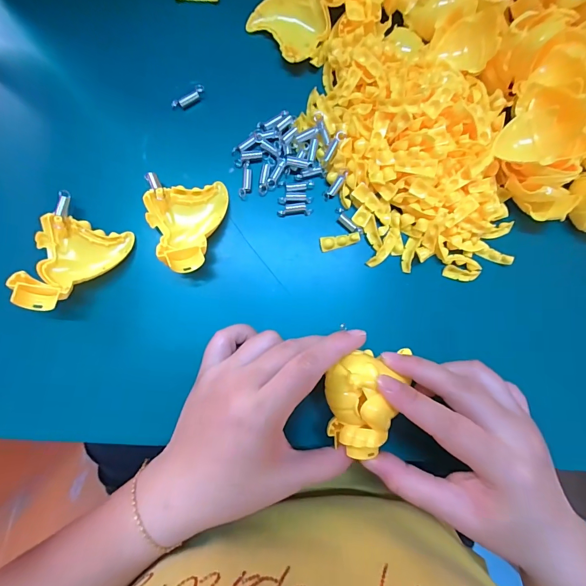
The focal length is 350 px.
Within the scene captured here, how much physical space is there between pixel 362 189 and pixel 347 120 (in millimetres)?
50

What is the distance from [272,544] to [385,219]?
9.17 inches

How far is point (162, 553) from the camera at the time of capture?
20.9cm

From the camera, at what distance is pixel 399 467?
0.223 meters

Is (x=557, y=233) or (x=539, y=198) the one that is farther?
(x=557, y=233)

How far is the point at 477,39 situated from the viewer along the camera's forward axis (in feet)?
0.854

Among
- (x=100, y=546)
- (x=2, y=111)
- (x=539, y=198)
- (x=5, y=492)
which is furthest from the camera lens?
(x=5, y=492)

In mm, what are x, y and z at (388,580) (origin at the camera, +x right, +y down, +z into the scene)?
(54, 162, 196)

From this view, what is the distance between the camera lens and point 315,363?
211 millimetres

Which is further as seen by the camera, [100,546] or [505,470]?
[100,546]

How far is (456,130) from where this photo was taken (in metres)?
0.246

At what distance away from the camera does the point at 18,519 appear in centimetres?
47.7

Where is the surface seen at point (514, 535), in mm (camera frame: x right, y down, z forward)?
(128, 141, 201)

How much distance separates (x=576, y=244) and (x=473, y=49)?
0.177 metres

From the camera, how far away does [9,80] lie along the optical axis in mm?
289

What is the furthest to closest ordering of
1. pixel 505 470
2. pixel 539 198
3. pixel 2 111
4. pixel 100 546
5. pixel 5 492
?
pixel 5 492
pixel 2 111
pixel 539 198
pixel 100 546
pixel 505 470

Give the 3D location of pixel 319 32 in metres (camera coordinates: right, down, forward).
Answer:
(0.021, -0.205, 0.273)

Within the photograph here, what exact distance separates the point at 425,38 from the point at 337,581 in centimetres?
38.1

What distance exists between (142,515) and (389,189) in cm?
27.1

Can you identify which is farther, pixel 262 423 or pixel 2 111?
pixel 2 111

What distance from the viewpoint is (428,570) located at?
0.658ft

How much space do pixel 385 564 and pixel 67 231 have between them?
300 mm

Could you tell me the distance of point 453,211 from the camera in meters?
0.255
